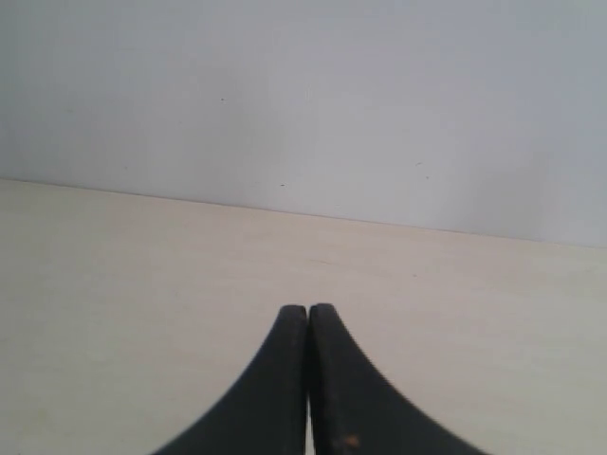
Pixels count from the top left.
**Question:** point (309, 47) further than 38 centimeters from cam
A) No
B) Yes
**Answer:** B

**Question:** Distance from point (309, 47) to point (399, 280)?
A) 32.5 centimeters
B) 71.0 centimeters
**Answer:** A

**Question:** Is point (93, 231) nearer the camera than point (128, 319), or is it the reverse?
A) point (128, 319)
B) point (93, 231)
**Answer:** A

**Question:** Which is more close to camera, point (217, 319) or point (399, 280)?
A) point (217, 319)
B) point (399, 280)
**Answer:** A

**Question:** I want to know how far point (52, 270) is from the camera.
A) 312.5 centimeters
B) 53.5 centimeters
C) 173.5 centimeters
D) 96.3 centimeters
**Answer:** B

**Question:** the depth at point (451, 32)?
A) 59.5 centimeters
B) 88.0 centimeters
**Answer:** A

